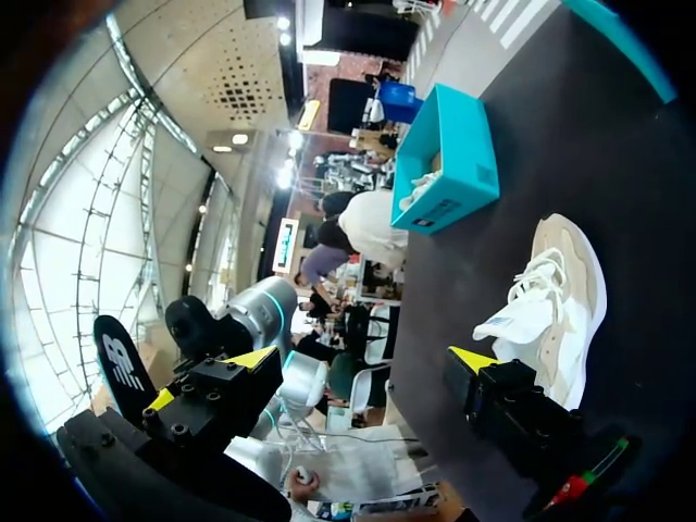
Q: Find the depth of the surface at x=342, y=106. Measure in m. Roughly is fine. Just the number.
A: 4.85
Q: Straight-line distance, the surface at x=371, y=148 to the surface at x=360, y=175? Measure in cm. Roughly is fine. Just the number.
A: 97
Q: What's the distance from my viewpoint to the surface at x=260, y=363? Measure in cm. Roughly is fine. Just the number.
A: 9
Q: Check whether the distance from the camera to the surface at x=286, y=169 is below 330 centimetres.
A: No
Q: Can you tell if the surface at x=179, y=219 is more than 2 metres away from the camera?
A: Yes
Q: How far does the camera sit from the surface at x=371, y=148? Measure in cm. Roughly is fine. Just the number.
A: 472
